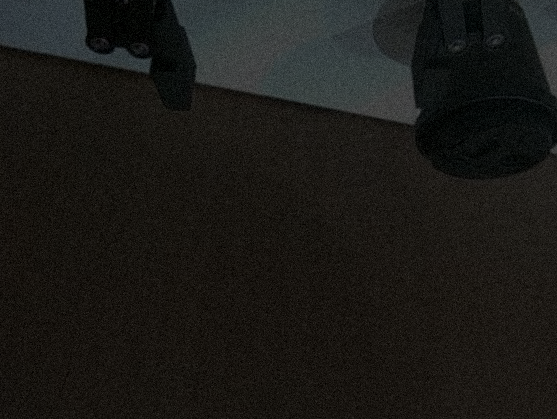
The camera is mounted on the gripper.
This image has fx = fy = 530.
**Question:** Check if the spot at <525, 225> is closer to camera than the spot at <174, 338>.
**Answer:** No

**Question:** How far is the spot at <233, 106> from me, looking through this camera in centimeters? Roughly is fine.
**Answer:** 45 centimeters

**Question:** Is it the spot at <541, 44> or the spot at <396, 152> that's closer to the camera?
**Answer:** The spot at <541, 44>

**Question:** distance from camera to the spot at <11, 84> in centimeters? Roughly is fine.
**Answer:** 42 centimeters

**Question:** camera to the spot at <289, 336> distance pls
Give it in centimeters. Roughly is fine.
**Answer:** 39 centimeters

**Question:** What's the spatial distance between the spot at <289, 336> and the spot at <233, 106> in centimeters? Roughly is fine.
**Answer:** 20 centimeters

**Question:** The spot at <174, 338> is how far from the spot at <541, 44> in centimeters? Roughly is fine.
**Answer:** 34 centimeters

